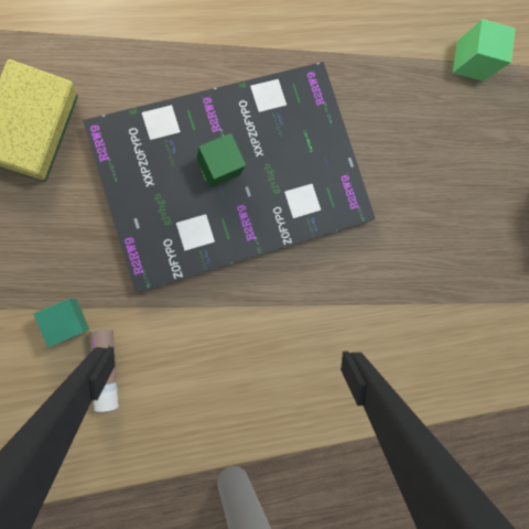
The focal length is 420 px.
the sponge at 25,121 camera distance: 371 millimetres
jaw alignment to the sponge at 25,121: left by 181 millimetres, up by 86 millimetres
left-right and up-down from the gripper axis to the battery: left by 104 millimetres, down by 140 millimetres
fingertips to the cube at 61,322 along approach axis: 196 millimetres
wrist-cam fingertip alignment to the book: right by 13 millimetres, up by 5 millimetres
